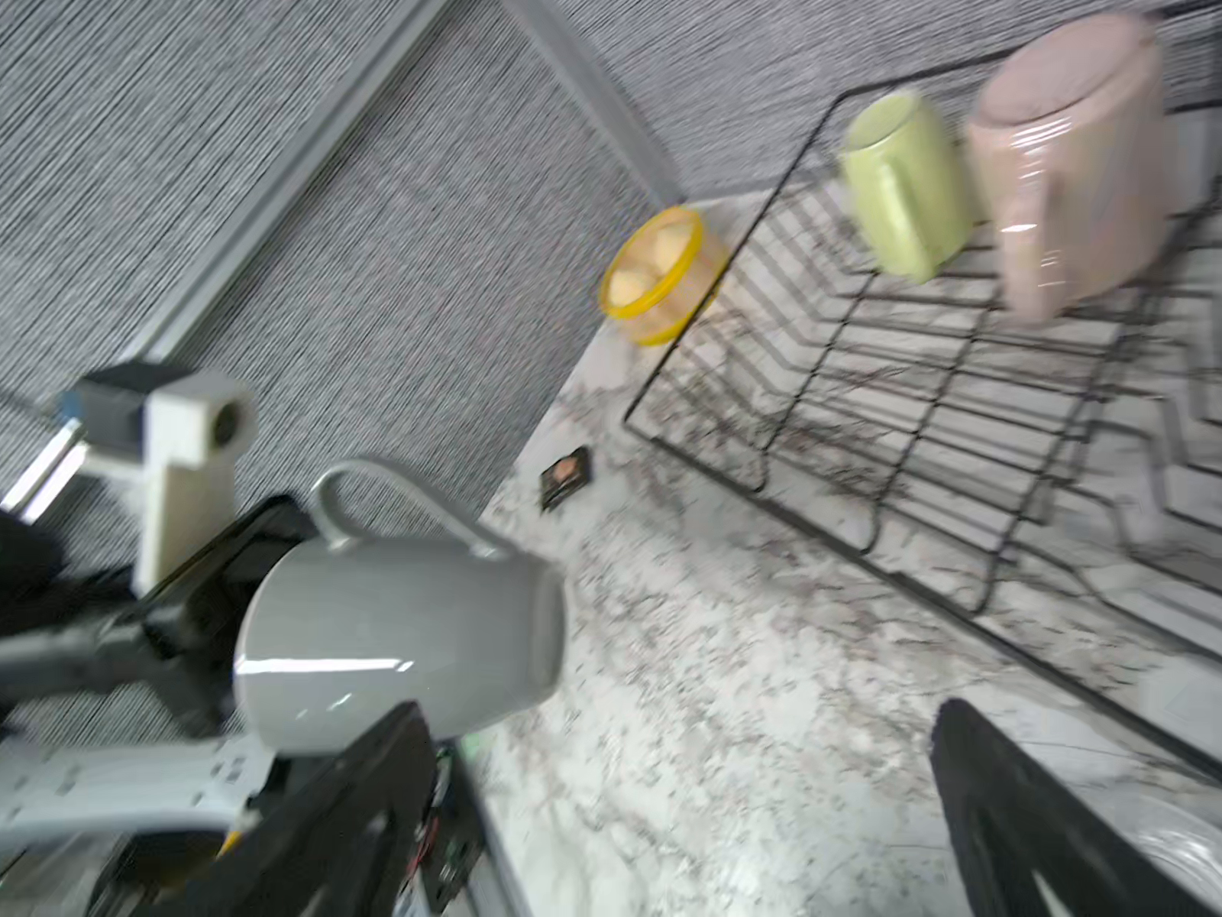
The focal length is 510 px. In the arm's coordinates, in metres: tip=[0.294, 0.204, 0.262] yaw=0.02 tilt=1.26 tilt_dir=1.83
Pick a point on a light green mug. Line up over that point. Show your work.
Light green mug: pixel (905, 173)
Going straight down, the gripper lands at: (990, 857)
Error right in the picture ~ 0.097 m, ignoring height (the point only appears left of the landing spot because of the viewpoint)
Error up in the picture ~ 0.340 m
Picture right, in the arm's axes = (cos(yaw), sin(yaw)) = (cos(0.02), sin(0.02)) = (1.000, 0.020)
Picture up, in the arm's axes = (-sin(yaw), cos(yaw)) = (-0.020, 1.000)
Move = error right * picture right + error up * picture up = 0.097 * (1.000, 0.020) + 0.340 * (-0.020, 1.000) = (0.090, 0.342) m
Goal = tip + move = (0.294, 0.204) + (0.090, 0.342) = (0.384, 0.546) m
Distance to move = sqrt(0.090**2 + 0.342**2) = 0.354 m
Already lined up (within 0.02 m)? 0.354 >= 0.02, so no
